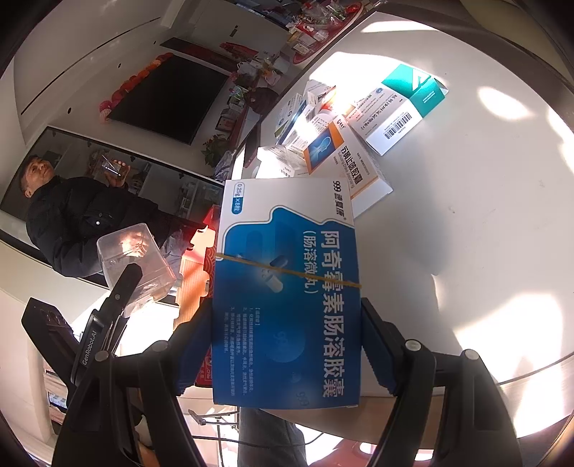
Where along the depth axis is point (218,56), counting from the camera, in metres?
2.961 meters.

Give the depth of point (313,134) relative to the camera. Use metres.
0.281 meters.

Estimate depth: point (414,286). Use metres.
0.144 meters.

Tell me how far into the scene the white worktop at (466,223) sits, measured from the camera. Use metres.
0.119 meters.

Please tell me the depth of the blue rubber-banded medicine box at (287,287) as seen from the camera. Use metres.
0.104 meters.

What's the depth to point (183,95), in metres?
2.152 meters.

